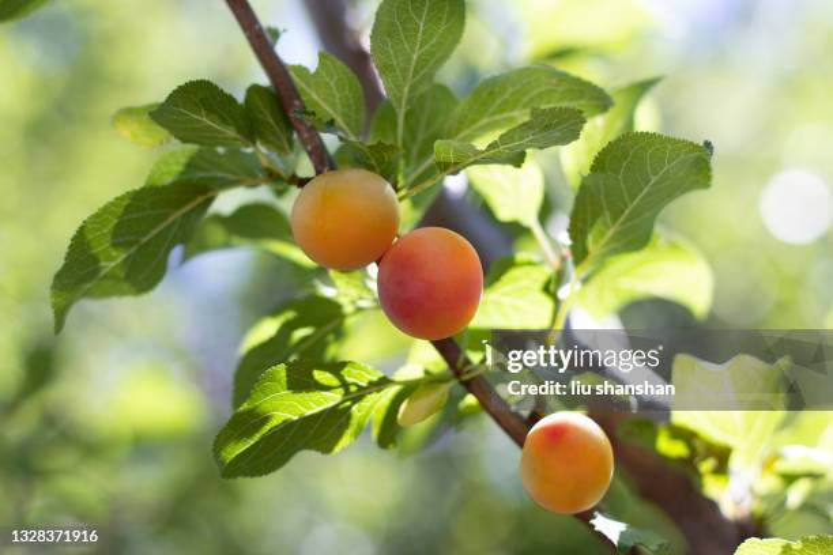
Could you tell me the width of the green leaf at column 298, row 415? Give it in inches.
About 0.9 inches.
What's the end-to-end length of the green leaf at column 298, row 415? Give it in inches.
About 1.8 inches.
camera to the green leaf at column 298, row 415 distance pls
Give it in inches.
About 12.0 inches.
